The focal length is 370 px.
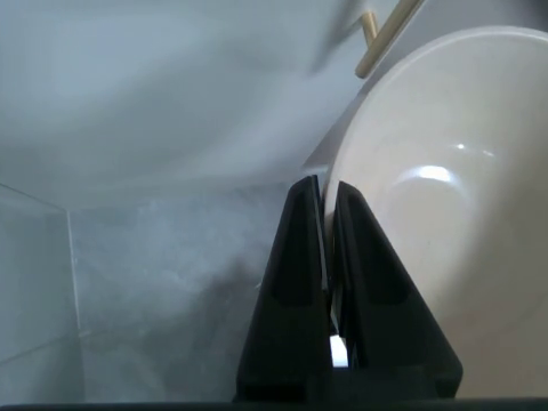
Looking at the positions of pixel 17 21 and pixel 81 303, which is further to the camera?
pixel 81 303

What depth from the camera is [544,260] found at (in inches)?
6.44

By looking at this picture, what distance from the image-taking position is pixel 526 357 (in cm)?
15.1

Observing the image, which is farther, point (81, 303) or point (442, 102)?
point (81, 303)

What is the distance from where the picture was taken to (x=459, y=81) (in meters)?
0.141

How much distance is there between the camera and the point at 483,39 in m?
0.124

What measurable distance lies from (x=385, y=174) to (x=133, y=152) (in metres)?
0.343

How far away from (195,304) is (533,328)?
682 mm

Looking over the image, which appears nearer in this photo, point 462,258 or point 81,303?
point 462,258

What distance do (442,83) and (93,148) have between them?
1.176 feet

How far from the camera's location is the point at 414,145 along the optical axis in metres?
0.161

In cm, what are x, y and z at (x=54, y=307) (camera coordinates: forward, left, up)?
(62.8, 35.8, -16.7)

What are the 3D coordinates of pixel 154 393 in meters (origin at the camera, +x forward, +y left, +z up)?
(0.735, 0.231, -0.366)

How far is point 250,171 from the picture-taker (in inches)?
25.70

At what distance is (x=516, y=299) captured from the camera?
164 millimetres

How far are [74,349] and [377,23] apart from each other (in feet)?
2.370

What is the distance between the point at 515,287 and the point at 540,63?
0.321 ft

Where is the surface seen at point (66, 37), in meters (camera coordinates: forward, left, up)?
(0.219, 0.117, 0.095)

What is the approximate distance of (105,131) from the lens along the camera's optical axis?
0.358 metres

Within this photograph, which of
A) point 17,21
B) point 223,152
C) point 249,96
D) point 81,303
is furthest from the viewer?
point 81,303

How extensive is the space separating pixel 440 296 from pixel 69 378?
2.248ft

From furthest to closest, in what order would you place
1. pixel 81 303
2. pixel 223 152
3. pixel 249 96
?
pixel 81 303 → pixel 223 152 → pixel 249 96

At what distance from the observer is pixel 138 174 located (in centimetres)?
52.7
